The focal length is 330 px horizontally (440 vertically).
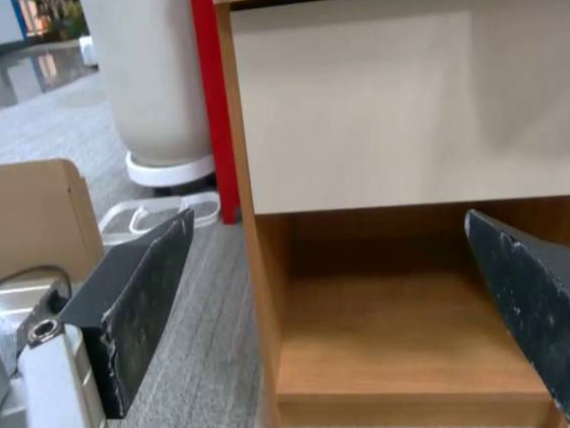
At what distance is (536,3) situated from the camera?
240mm

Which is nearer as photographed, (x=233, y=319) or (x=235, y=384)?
(x=235, y=384)

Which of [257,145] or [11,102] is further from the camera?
[11,102]

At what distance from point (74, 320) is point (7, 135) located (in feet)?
7.846

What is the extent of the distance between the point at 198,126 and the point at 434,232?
66.8 cm

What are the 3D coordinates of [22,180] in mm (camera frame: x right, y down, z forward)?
(-566, -55, 724)

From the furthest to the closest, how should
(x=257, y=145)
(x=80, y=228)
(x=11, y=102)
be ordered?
(x=11, y=102)
(x=80, y=228)
(x=257, y=145)

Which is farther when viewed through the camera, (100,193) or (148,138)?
(100,193)

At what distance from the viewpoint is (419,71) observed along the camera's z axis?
271 mm

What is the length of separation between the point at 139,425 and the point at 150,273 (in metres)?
0.500

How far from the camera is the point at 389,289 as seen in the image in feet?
1.826

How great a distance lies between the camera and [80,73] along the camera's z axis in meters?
3.343

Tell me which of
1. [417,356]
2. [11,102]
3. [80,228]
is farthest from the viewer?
[11,102]

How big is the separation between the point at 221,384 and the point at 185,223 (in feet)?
1.558

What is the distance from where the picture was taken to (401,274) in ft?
1.898

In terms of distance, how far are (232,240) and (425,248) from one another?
0.468 m

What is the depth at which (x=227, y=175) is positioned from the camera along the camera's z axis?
2.877ft

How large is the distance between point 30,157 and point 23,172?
1053mm

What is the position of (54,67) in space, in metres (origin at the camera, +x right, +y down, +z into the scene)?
(-2.648, -1.261, 3.826)

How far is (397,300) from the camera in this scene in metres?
0.536

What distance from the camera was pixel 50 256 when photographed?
778 mm

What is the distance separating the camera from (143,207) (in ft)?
3.312

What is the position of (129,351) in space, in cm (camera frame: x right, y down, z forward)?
(-4.2, 2.8, 9.0)
